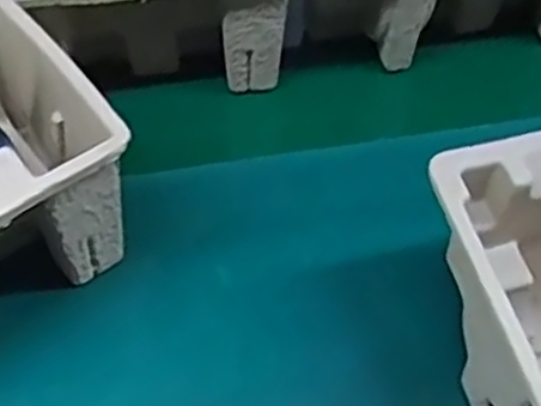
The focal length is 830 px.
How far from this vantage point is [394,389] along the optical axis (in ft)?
1.417

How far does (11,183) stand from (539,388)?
23.6cm

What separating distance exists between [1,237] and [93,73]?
0.602 ft

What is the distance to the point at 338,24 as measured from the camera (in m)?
0.565

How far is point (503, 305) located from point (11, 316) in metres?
0.260

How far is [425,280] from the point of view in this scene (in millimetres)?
450

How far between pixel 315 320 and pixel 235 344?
4.5 cm

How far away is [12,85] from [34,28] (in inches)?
2.74

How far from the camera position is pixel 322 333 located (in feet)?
1.475

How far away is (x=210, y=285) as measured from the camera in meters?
0.461

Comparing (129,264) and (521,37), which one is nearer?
(129,264)

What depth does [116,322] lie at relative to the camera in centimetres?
45.6

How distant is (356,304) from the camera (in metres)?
0.451

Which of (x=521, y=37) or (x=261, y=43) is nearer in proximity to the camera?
(x=261, y=43)

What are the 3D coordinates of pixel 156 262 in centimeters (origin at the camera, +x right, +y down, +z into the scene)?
(-6.3, 3.3, 46.5)

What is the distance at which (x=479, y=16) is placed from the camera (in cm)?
58.2

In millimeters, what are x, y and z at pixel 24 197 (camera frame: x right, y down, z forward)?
(-106, -3, 363)

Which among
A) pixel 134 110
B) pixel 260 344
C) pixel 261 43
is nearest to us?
pixel 260 344

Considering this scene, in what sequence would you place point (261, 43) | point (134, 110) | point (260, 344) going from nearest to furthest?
point (260, 344) → point (261, 43) → point (134, 110)

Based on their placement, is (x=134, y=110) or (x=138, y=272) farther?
(x=134, y=110)

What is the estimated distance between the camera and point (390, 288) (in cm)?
45.2

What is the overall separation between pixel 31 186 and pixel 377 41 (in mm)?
287

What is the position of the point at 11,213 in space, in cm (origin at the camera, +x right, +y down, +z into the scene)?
(-11.0, 0.4, 35.8)
